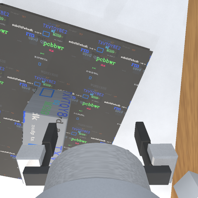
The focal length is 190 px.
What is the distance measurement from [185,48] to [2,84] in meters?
0.21

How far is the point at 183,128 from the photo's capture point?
0.27 meters

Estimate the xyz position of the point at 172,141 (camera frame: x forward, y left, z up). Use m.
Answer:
(0.277, -0.105, -0.061)

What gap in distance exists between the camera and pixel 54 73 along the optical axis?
0.21 metres

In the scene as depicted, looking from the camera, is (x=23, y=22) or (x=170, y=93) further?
(x=170, y=93)

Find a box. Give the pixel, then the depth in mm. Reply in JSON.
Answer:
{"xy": [44, 113], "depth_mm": 170}

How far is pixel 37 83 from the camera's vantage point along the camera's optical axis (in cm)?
21.3

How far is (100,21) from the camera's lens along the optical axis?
0.20 meters

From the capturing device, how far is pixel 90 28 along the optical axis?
0.20 meters

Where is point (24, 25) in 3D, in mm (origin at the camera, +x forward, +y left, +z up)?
(184, 73, 72)

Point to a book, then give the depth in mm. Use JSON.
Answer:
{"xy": [60, 67], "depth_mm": 205}

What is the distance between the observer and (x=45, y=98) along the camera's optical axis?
7.60 inches

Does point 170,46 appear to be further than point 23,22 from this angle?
Yes

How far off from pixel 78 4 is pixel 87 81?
0.257ft

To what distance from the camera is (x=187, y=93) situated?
0.24 meters

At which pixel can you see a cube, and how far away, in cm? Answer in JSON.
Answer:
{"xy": [195, 187], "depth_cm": 28.6}

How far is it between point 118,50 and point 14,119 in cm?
15.1

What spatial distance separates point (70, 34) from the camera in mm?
190

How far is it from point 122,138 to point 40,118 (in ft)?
0.45
